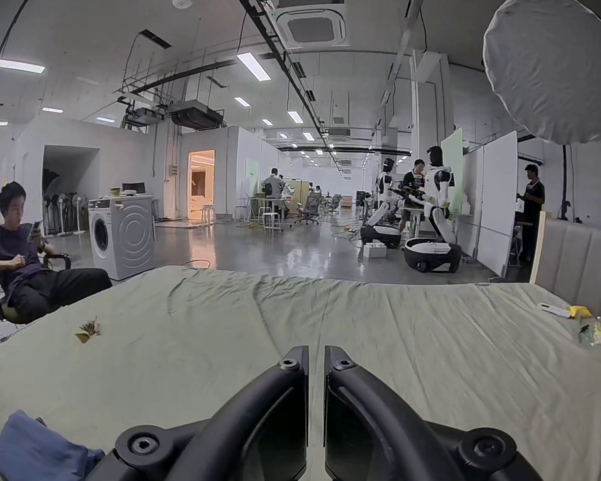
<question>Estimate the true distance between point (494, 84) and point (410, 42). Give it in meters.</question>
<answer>They're about 4.843 m apart.</answer>
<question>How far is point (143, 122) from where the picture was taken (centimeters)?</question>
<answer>It's about 593.6 cm away.</answer>
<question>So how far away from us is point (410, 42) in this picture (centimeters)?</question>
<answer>It's roughly 370.8 cm from the lens.</answer>
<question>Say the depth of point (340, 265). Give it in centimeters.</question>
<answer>I'd estimate 306.6 cm.</answer>
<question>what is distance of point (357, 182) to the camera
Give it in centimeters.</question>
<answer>That's 704.9 cm.</answer>
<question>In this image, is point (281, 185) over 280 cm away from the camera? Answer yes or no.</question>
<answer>yes</answer>
